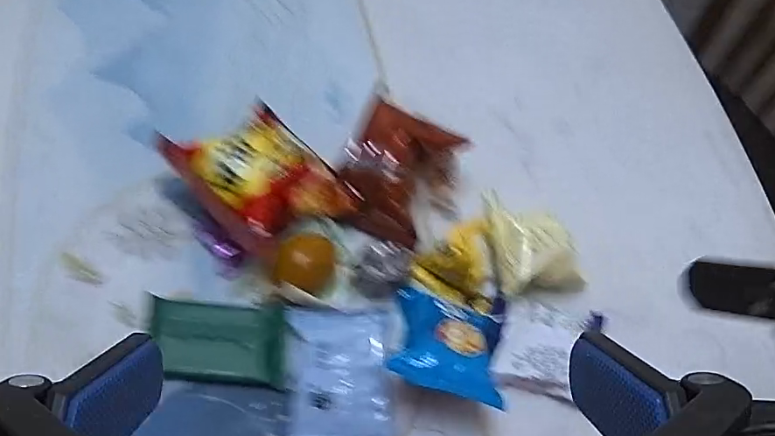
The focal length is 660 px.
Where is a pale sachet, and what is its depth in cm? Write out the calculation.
Pixel: (343, 383)
Edges: (289, 383), (391, 383)
Size in the image = 391 - 289 = 102 px
Real size: about 6.0 cm
Depth = focal length * real size / size in the image = 660 * 6.0 / 102 = 38.8 cm
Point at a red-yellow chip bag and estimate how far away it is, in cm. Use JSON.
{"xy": [251, 170], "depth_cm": 38.2}
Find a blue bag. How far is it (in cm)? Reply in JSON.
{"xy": [450, 345], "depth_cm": 35.6}
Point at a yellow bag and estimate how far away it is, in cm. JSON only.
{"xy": [527, 253], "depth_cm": 39.6}
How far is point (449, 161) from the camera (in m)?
0.47
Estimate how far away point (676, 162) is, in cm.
50.8
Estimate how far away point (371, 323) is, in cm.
39.0
